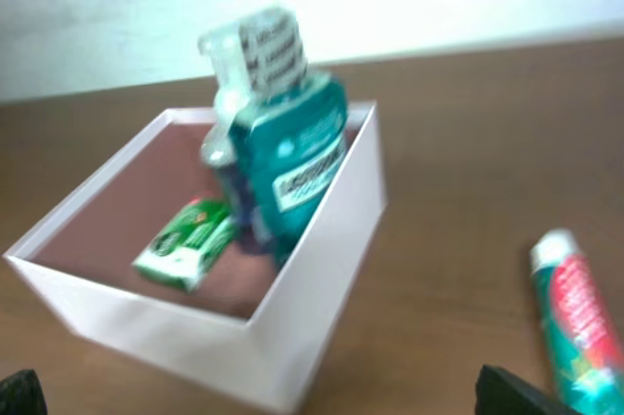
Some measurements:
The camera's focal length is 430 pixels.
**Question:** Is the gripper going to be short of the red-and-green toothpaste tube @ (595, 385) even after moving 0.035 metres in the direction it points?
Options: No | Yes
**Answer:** Yes

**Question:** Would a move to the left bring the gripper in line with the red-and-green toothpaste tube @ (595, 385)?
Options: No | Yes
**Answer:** No

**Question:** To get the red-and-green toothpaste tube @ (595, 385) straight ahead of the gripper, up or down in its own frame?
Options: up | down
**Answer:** down

